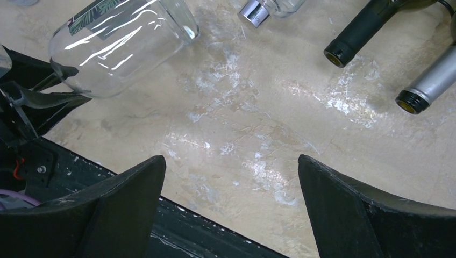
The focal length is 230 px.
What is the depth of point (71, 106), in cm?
29.2
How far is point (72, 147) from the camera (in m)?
0.412
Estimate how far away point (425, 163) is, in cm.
28.7
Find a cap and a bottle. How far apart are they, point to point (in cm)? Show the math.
Cap: pixel (412, 103), depth ≈ 23.6 cm
Bottle: pixel (379, 11), depth ≈ 23.4 cm
Offset across the image ≈ 10.0 cm
Depth offset = 23.6 - 23.4 = 0.2 cm
Straight-line distance = sqrt(offset across the image^2 + depth offset^2) = sqrt(10.0^2 + 0.2^2) = 10.0 cm
